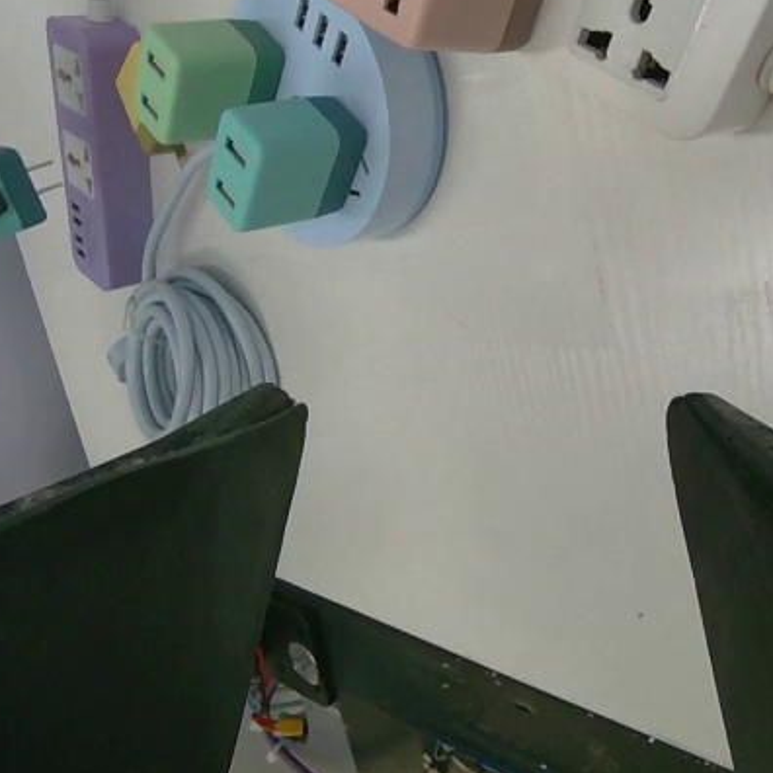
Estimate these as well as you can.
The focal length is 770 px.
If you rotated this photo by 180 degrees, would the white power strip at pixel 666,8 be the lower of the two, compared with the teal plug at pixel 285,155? yes
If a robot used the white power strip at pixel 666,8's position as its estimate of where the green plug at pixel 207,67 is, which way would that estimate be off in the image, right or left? right
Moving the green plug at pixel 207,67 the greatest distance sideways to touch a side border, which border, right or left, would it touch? right
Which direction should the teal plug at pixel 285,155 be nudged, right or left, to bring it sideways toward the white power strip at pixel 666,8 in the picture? right
